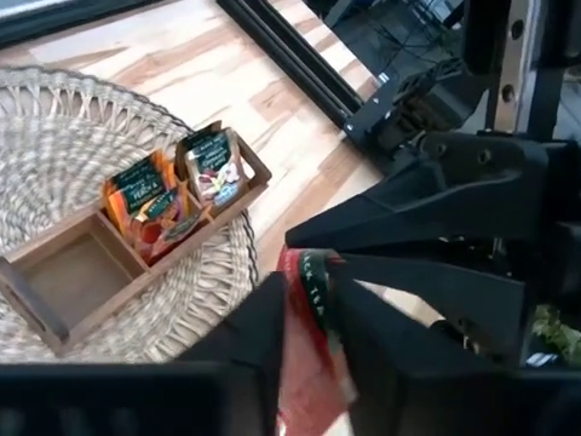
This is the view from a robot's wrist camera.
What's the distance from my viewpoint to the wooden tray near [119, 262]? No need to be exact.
333 mm
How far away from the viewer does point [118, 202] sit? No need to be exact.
305 mm
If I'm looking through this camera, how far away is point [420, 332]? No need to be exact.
70 mm
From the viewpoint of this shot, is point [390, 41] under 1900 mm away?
no
